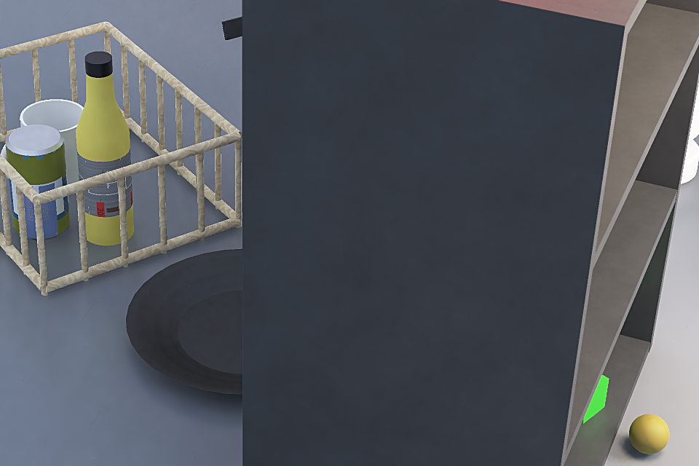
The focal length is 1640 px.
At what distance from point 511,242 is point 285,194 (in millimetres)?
182

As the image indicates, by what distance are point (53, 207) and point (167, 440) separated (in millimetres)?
383

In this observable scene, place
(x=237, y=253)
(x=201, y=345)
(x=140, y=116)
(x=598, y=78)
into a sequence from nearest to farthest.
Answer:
(x=598, y=78), (x=201, y=345), (x=237, y=253), (x=140, y=116)

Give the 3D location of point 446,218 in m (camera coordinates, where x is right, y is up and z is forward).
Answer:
(0.073, 0.011, 1.225)

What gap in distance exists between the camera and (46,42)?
2041 millimetres

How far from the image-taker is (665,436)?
1620 mm

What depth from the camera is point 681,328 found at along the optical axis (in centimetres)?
181.2

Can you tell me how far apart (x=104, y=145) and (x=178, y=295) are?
0.617ft

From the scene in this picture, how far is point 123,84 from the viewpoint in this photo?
2.091 m

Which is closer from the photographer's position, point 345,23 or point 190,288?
point 345,23

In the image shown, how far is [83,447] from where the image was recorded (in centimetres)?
161.8

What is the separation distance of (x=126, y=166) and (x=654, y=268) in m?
0.583

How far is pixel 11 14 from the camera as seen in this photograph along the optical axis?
237.3 cm

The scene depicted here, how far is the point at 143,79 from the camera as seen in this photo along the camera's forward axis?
2.044 m

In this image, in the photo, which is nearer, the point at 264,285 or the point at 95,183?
the point at 264,285

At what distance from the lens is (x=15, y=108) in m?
2.154

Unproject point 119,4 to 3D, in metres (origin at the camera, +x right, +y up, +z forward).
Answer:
(-0.340, 0.336, 2.412)
